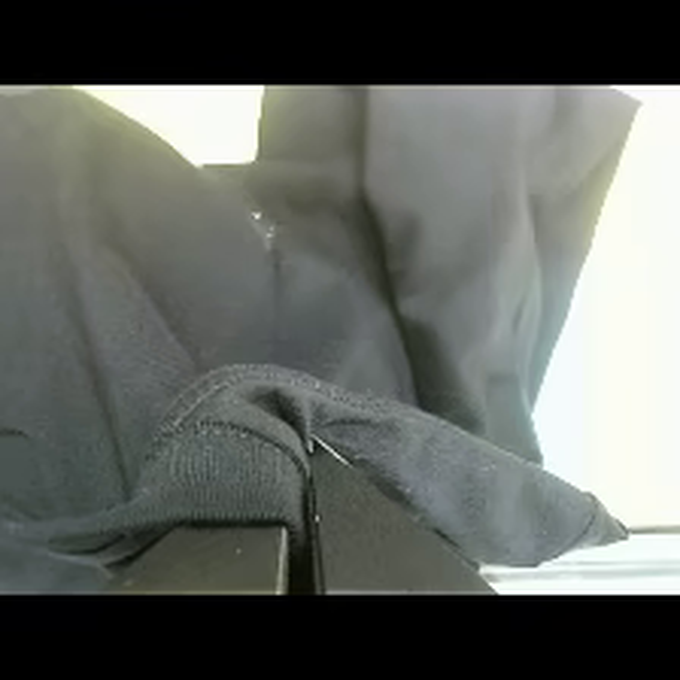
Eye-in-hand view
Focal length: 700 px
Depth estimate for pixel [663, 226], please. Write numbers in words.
thirty-two centimetres
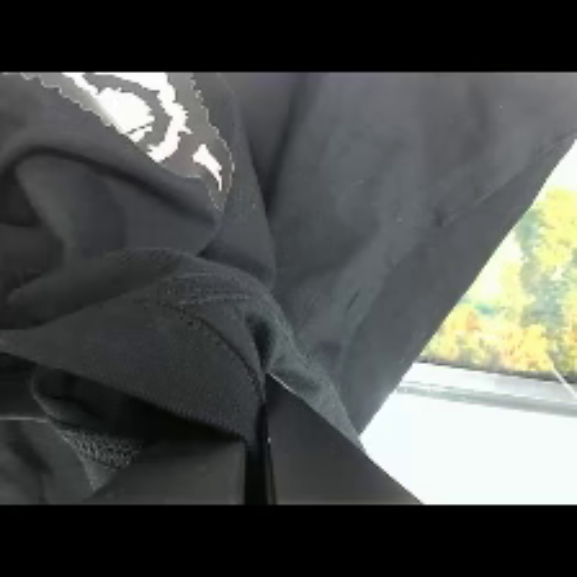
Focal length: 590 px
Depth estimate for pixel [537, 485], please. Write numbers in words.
thirty-nine centimetres
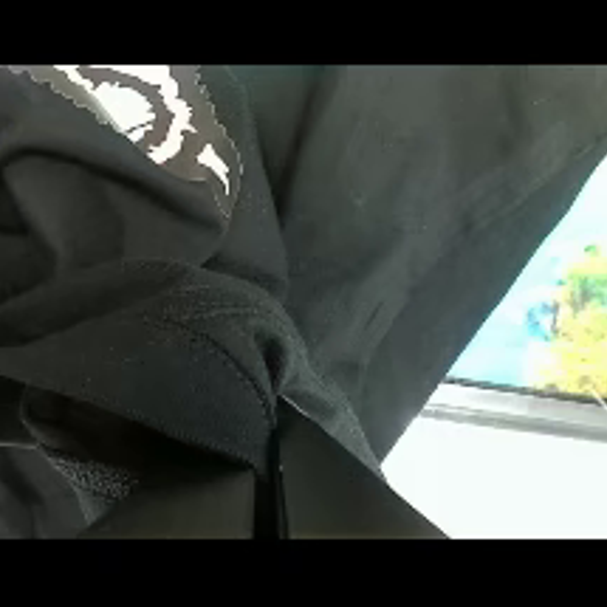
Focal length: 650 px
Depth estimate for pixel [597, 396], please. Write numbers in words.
thirty-seven centimetres
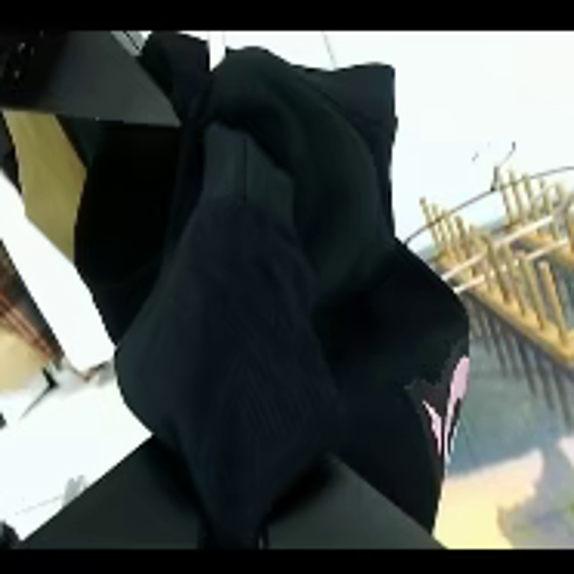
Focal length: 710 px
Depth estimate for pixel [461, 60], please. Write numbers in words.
ninety-seven centimetres
